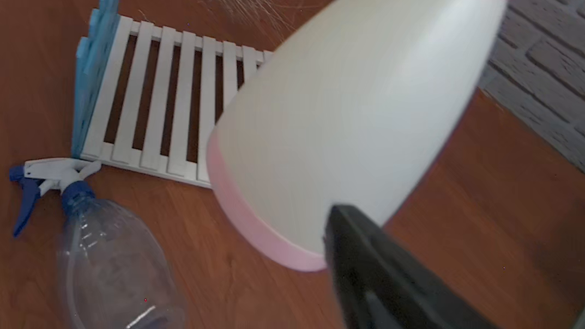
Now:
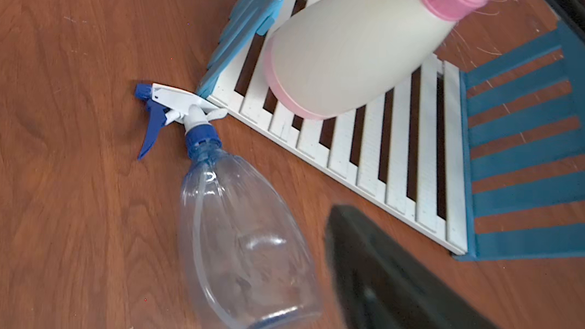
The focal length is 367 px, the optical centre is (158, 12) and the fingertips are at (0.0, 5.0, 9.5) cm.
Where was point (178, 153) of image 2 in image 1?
[58, 218]
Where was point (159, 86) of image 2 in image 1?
[31, 162]
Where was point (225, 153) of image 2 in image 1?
[97, 201]
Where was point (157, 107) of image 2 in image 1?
[30, 182]
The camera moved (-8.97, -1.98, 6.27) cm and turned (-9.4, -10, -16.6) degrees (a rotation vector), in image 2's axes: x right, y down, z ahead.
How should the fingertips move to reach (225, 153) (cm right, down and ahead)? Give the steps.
Same point in image 1: (97, 201)
Lens distortion: small
Corrected for the turn = (97, 201) rotated by (9.4, 10, 16.6) degrees = (124, 114)
Parallax in x = 124 - 225 = -101 px
Pixels from centre = 124 - 158 = -34 px
Depth = (focal length * move right - pixels from centre * move ahead) / parallax = (367 * (-8.97) - (-34) * 6.27) / (-101) = (-3291.99 - (-213.18)) / (-101) = -3078.81 / (-101) = 30.5 cm
Right of the camera: about 5.6 cm
Down from the camera: about 10.9 cm
Offset = (right, down, depth) - fingertips = (5.6, 10.9, 30.5) - (0.0, 5.0, 9.5) = (5.6, 5.9, 21.0) cm
Between the fingers? no
